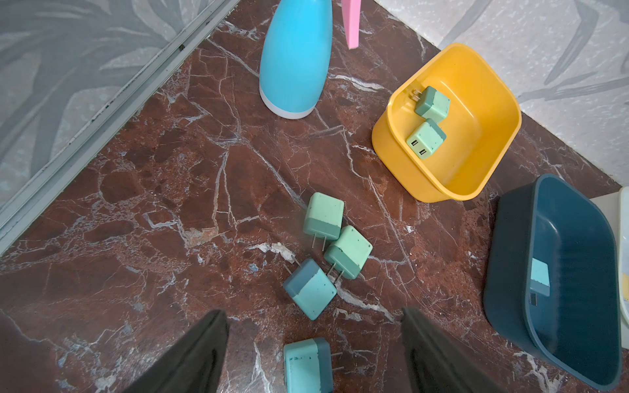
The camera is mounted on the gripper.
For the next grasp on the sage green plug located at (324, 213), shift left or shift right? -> The answer is right.
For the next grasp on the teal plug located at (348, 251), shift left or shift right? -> The answer is right.
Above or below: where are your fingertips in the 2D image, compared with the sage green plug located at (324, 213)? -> The fingertips appear below the sage green plug located at (324, 213) in the 2D image.
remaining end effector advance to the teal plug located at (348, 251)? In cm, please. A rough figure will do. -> That'd be 14 centimeters.
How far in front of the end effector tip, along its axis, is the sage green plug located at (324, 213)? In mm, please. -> Around 159 millimeters forward.
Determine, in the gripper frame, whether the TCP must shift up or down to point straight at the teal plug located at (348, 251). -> Move down.
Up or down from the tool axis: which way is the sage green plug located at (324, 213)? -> The gripper should go down.
